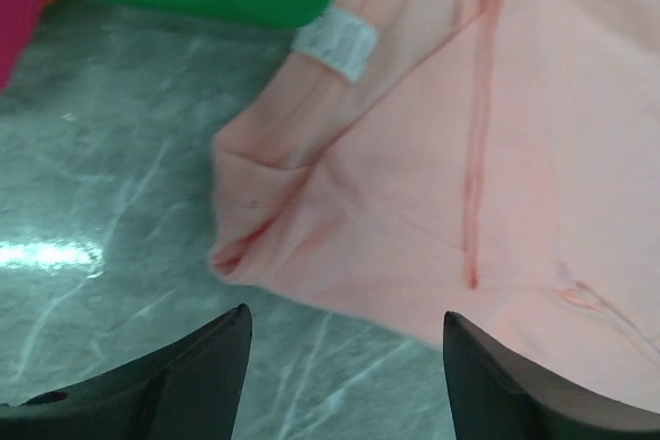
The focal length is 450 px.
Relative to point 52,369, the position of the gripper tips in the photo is higher.
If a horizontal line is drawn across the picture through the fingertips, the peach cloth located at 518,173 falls above it.
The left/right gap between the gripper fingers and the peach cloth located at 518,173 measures 10.3 centimetres right.
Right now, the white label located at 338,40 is 13.5 centimetres from the gripper tips.
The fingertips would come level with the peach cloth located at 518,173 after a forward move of 14.7 centimetres.
